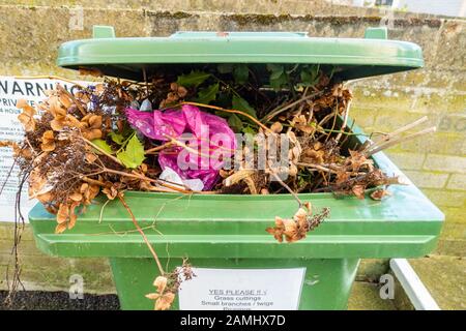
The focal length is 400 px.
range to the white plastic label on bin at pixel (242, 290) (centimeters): 72.2
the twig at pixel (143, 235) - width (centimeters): 0.5
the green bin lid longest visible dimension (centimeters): 48.4
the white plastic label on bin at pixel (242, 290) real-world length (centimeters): 21.9
